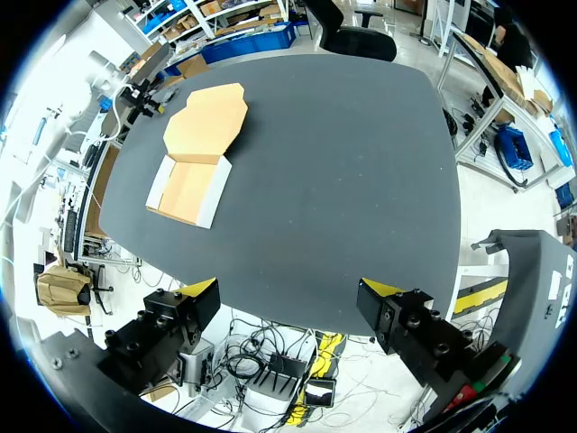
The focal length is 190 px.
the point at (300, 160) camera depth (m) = 0.346
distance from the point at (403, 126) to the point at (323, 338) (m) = 1.018
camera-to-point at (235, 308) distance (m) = 0.308
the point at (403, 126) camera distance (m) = 0.315
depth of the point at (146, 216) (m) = 0.415
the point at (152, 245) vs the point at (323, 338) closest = point at (152, 245)
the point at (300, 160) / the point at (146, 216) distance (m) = 0.436
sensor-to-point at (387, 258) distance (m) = 0.273
